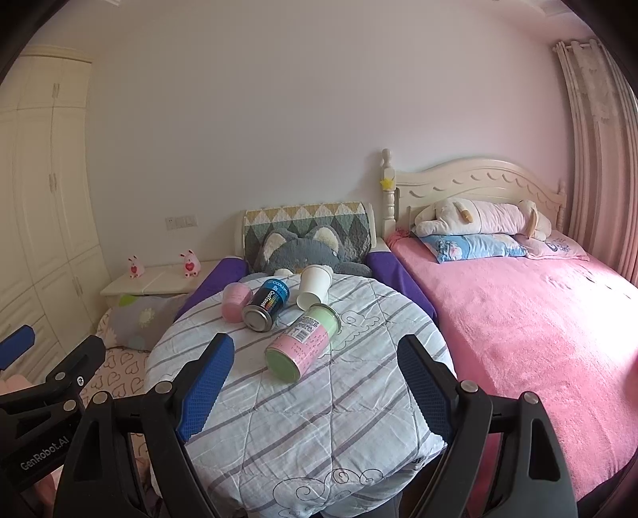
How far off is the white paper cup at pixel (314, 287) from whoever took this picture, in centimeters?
Approximately 50.8cm
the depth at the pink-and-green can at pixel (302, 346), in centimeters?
Approximately 33.9cm
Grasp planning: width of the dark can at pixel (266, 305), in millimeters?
Approximately 59mm
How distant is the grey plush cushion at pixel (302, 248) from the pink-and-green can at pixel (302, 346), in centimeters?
Approximately 81.8cm
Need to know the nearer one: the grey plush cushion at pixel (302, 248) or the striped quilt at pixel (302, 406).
The striped quilt
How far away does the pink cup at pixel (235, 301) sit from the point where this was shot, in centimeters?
Approximately 47.8cm
